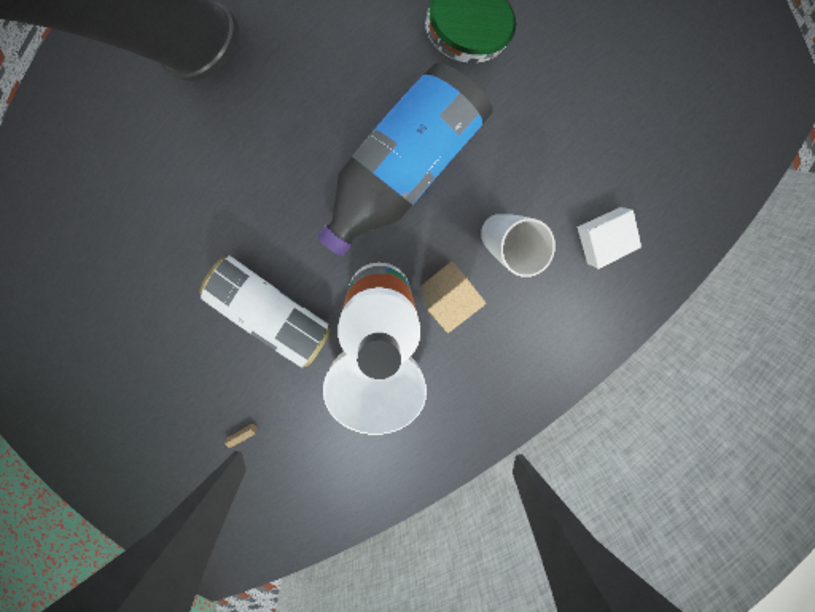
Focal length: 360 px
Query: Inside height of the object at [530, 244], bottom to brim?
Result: 7.7 cm
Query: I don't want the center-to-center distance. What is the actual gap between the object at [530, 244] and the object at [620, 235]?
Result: 7.1 cm
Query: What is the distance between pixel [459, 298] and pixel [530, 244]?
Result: 9.5 cm
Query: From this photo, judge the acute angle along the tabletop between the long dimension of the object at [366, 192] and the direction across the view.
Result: 50°
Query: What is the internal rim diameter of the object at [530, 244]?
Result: 4.7 cm
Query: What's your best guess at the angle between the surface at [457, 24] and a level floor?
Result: 0°
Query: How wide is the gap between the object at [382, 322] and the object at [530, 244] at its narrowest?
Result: 8.3 cm
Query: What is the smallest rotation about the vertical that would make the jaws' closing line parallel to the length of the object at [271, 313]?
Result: 37°
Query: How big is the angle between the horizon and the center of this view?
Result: 70°
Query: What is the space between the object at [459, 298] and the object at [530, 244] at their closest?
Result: 3.3 cm
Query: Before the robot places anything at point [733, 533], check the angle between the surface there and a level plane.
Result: 90°
